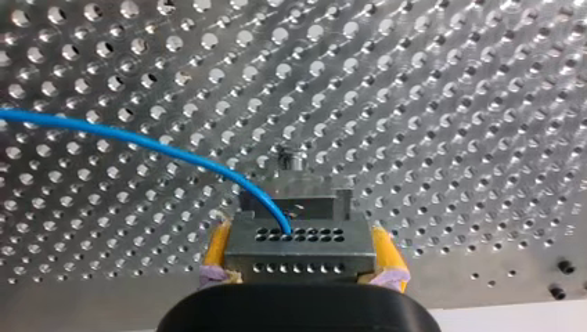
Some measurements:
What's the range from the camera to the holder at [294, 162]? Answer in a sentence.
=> The range from the camera to the holder at [294, 162] is 10.6 in.
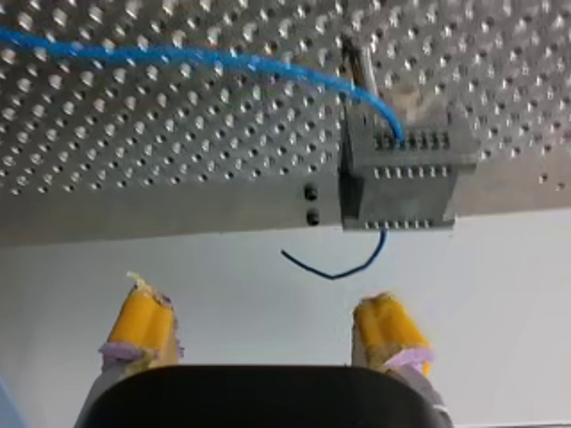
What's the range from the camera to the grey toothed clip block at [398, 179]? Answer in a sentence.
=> The range from the camera to the grey toothed clip block at [398, 179] is 7.9 in.
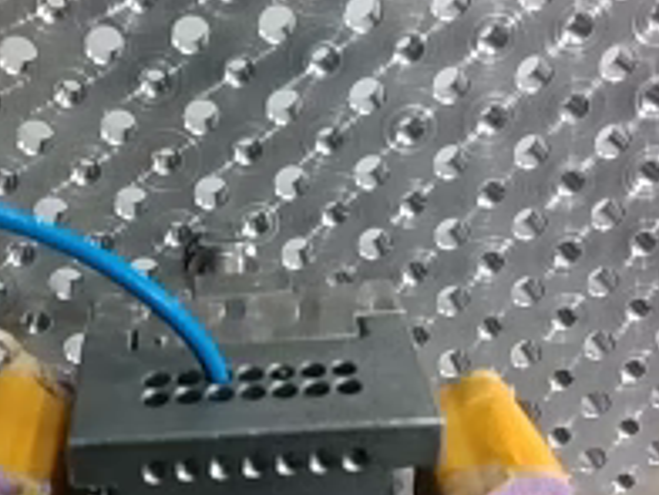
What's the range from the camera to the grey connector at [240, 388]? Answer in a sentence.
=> The range from the camera to the grey connector at [240, 388] is 4.6 in.
